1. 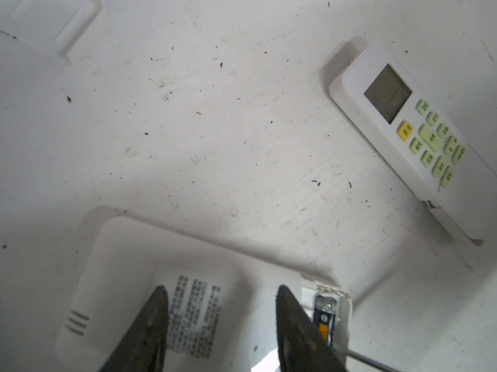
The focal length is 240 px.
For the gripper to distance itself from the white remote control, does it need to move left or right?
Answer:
Right.
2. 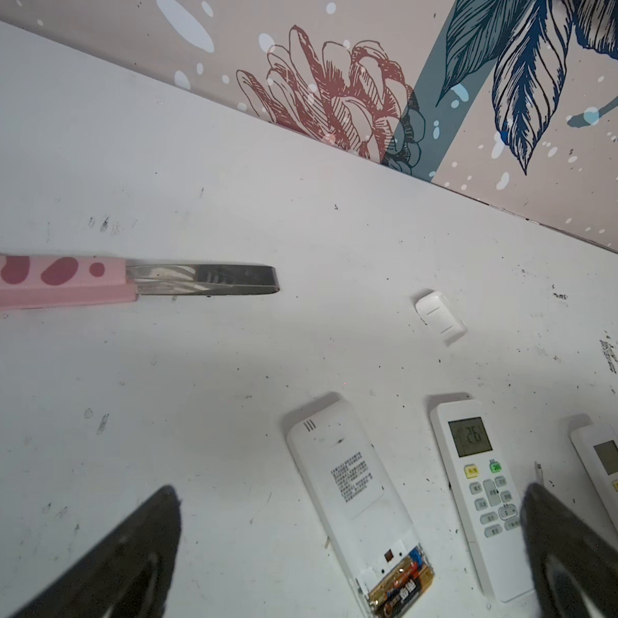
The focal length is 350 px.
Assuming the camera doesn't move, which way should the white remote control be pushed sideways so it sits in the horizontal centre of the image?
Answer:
Left.
